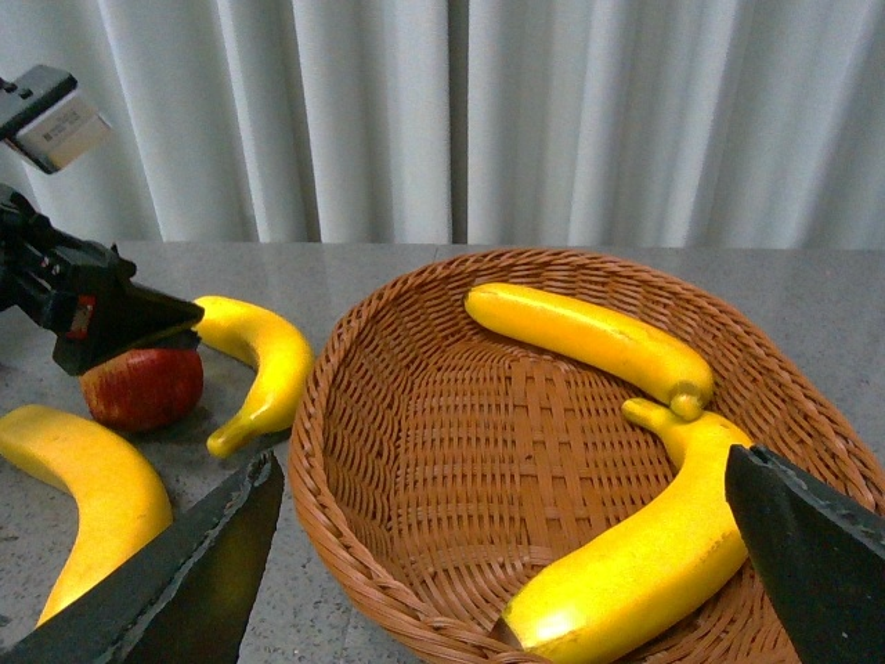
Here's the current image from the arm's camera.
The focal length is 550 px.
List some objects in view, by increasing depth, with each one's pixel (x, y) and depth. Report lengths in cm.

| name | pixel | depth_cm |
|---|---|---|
| yellow banana | [646, 573] | 20.2 |
| yellow banana | [122, 502] | 25.2 |
| brown wicker basket | [439, 461] | 30.6 |
| red apple | [137, 390] | 31.7 |
| yellow banana | [658, 363] | 32.8 |
| yellow banana | [281, 357] | 35.2 |

